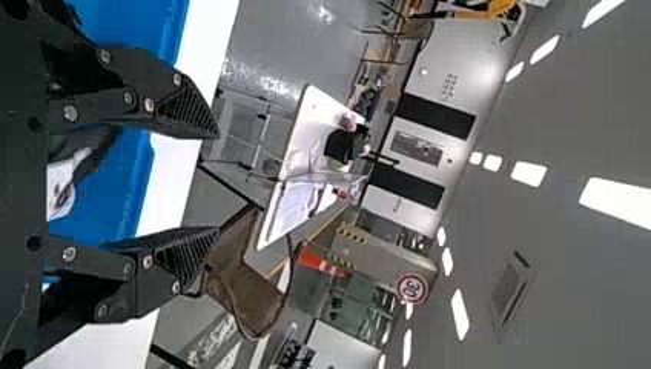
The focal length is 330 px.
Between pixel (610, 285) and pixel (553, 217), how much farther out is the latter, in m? 1.14 meters
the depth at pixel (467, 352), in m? 4.26 meters
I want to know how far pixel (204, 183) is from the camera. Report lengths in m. 2.06 meters
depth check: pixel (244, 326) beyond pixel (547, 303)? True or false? False
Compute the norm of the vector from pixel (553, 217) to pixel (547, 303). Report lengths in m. 0.97 meters
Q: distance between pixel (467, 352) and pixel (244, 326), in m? 3.74 meters
